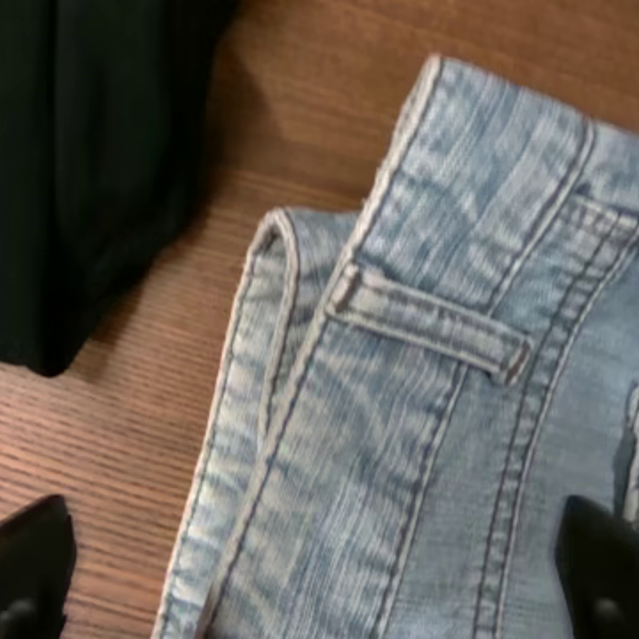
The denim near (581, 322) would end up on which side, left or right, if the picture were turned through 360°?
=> right
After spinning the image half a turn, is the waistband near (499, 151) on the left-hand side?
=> yes
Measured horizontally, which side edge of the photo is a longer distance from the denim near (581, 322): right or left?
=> left
